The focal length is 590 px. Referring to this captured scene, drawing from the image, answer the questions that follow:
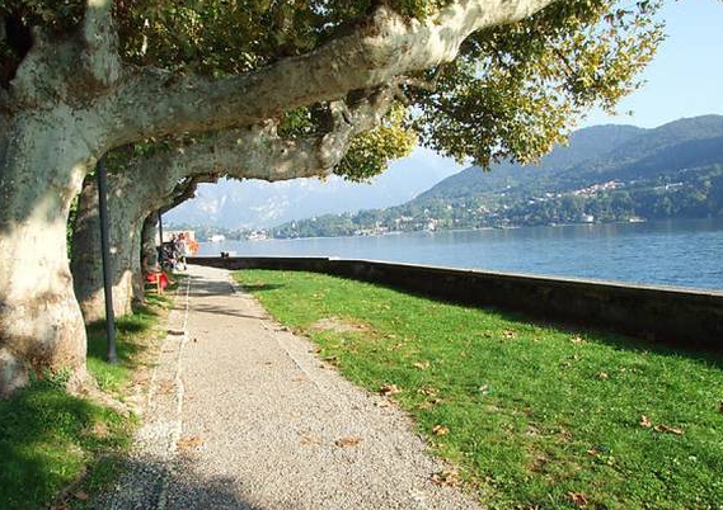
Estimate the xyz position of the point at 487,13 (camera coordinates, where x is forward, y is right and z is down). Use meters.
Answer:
(8.09, 1.73, -3.34)

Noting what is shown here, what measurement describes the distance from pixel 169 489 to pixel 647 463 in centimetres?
404

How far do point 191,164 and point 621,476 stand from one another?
9729 mm

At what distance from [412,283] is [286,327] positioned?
7.24 meters

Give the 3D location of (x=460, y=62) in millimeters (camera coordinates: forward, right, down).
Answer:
(17062, 2880, -5601)

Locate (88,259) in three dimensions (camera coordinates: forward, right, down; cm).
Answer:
(1115, -523, 8)

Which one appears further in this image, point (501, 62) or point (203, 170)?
point (501, 62)

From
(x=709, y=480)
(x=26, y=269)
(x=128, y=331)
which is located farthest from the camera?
(x=128, y=331)

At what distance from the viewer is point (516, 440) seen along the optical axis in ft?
18.6

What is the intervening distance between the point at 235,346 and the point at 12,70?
5742 millimetres

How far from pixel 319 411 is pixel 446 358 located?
289 centimetres

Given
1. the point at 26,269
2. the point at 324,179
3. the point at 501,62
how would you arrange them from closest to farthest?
1. the point at 26,269
2. the point at 501,62
3. the point at 324,179

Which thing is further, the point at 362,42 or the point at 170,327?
the point at 170,327

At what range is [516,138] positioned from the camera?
687 inches

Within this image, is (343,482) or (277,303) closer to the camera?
(343,482)

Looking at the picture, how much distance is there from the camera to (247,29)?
418 inches

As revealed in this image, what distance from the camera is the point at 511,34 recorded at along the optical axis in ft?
45.1

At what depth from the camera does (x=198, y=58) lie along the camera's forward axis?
33.0ft

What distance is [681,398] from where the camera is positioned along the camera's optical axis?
6.75 meters

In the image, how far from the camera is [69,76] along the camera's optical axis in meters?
6.45

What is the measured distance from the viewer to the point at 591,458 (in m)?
5.24

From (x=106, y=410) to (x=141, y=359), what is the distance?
10.1 ft

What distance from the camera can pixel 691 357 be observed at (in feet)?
28.2
